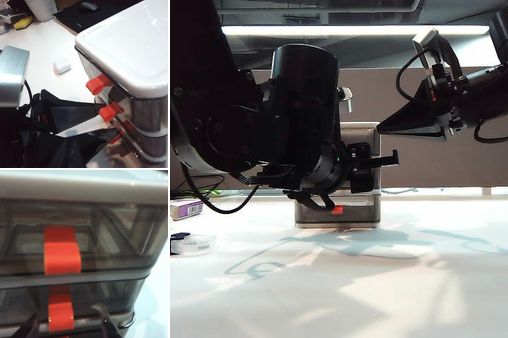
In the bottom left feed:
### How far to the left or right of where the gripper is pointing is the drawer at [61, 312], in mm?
6 to the left

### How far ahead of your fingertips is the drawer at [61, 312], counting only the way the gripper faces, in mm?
6

